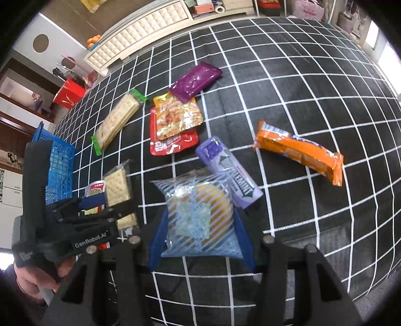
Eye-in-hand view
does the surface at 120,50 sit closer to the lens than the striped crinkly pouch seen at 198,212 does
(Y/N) N.
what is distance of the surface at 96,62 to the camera 103.9 cm.
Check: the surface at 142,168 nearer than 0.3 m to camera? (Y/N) Y.
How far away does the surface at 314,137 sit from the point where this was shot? 14.0 cm.
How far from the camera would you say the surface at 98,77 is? 134.8 cm.
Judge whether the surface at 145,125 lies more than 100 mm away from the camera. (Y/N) Y.
